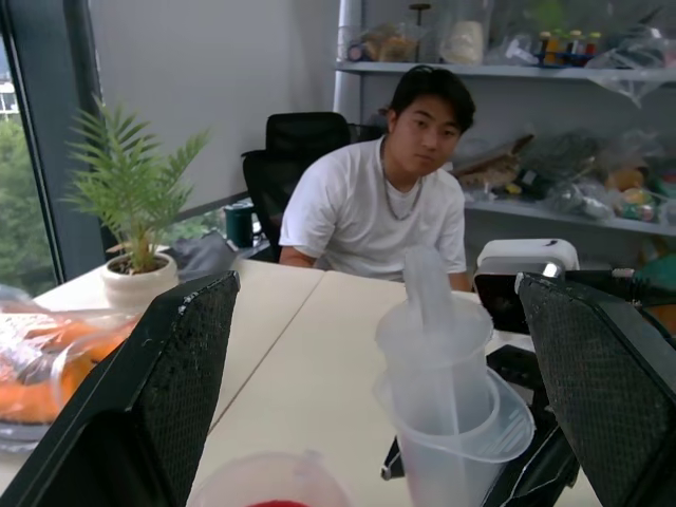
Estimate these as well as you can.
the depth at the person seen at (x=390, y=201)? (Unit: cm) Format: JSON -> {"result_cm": 107.6}
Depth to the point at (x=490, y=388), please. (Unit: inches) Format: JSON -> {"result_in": 6.8}
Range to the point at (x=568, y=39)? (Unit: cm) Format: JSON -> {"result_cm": 131.1}
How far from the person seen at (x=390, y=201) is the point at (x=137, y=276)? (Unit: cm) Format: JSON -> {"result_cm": 69.2}
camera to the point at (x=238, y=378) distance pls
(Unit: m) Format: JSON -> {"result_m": 0.468}
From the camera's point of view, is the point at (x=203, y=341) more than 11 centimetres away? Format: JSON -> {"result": false}
